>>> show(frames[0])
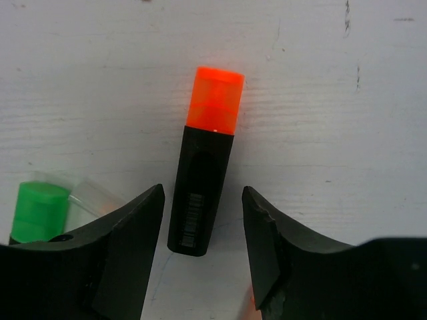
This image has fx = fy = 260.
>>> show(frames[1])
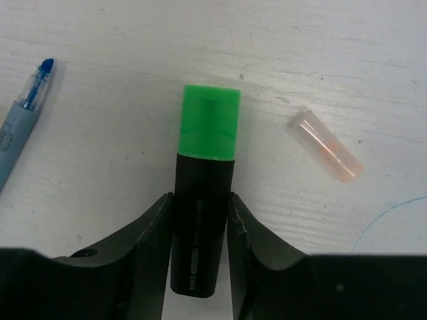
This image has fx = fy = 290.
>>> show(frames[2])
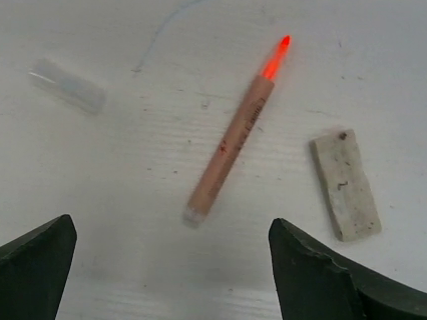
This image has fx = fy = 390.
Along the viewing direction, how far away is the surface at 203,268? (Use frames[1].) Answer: 13.9 centimetres
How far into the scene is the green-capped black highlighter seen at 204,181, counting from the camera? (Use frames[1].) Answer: 13.0 centimetres
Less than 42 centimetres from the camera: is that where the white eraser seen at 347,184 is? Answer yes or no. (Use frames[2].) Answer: yes
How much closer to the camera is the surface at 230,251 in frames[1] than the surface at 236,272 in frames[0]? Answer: 5.0 centimetres
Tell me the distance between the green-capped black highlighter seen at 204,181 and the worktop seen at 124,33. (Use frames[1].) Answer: 8.0 centimetres
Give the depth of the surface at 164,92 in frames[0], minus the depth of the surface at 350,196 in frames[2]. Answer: -4.7 centimetres
